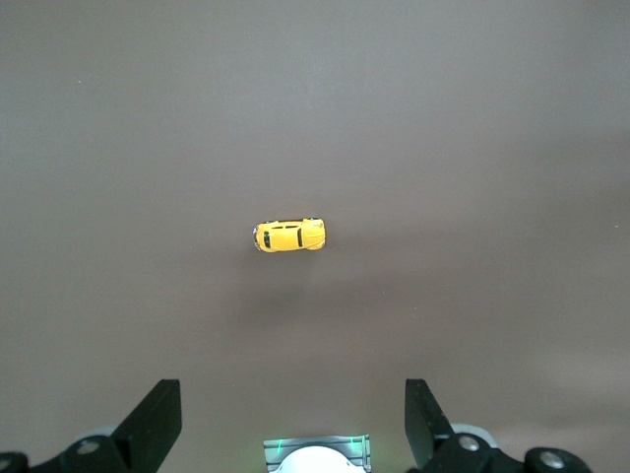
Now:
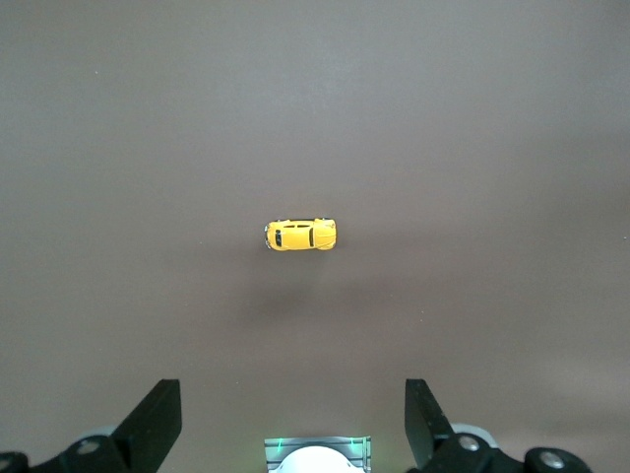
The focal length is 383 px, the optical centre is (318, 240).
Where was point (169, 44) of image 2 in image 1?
[151, 51]
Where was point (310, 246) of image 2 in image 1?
[299, 247]
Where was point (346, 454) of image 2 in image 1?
[345, 453]
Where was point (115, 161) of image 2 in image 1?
[103, 168]
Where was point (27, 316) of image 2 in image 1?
[23, 326]
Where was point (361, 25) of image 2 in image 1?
[341, 23]
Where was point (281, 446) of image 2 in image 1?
[280, 448]
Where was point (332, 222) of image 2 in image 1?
[320, 221]
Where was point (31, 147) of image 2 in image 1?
[20, 158]
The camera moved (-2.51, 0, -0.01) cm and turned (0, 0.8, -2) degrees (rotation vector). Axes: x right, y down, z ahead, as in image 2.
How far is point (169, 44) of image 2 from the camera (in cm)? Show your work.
In image 1: (151, 51)
Lens distortion: small
With the camera's turn undone = (151, 51) rotated by (0, -0.8, 2) degrees = (151, 44)
Shift in x = 151 - 169 = -18 px
Pixels from centre = 151 - 318 = -167 px
Depth = (focal length * move right - pixels from centre * move ahead) / shift = (383 * (-2.51) - (-167) * (-0.01)) / (-18) = (-961.33 - 1.67) / (-18) = -963 / (-18) = 53.5 cm
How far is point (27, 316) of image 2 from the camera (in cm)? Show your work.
In image 1: (23, 326)
Lens distortion: small
With the camera's turn undone = (23, 326) rotated by (0, -0.8, 2) degrees = (12, 316)
Shift in x = 12 - 27 = -15 px
Pixels from centre = 12 - 318 = -306 px
Depth = (focal length * move right - pixels from centre * move ahead) / shift = (383 * (-2.51) - (-306) * (-0.01)) / (-15) = (-961.33 - 3.06) / (-15) = -964.39 / (-15) = 64.3 cm
